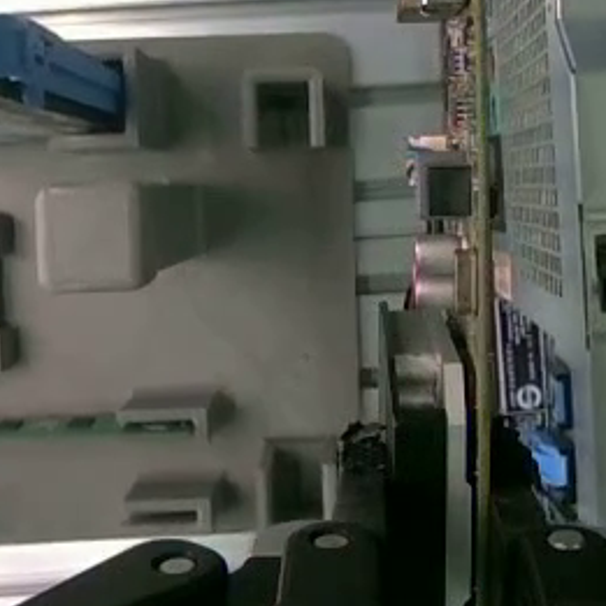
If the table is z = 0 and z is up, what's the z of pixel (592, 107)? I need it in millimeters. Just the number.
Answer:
157
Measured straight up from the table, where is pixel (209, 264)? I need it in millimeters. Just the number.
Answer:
0
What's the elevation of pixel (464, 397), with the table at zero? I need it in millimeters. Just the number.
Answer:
241
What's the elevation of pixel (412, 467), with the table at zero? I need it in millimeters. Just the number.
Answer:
245
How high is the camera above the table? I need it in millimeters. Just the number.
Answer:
380
